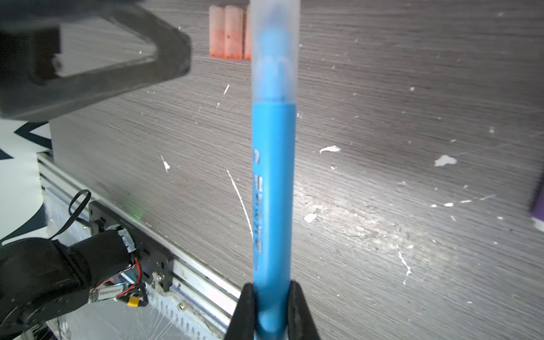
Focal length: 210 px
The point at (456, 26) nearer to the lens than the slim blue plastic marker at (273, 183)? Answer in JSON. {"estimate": false}
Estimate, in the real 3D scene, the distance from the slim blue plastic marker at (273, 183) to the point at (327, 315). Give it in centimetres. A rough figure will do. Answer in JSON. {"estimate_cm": 20}
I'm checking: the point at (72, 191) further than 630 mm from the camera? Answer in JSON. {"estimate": false}
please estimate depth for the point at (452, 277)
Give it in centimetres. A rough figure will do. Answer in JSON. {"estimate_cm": 15}
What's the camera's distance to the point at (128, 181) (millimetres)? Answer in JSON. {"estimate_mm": 330}
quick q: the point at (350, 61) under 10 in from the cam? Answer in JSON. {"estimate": true}
